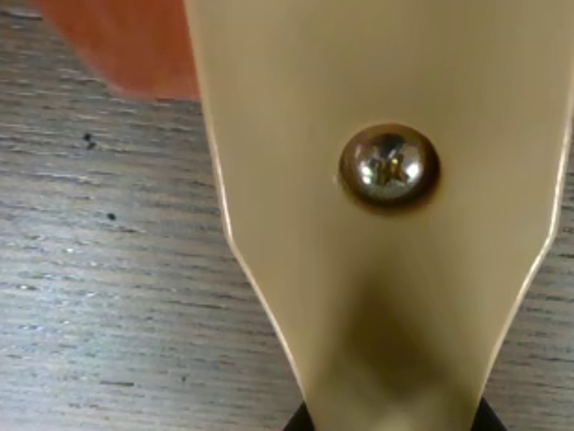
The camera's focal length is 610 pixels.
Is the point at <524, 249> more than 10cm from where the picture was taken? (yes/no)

no

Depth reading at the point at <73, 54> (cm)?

about 7.4cm

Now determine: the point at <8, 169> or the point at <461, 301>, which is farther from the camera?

the point at <8, 169>

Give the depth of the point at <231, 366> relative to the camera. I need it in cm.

about 9.5cm

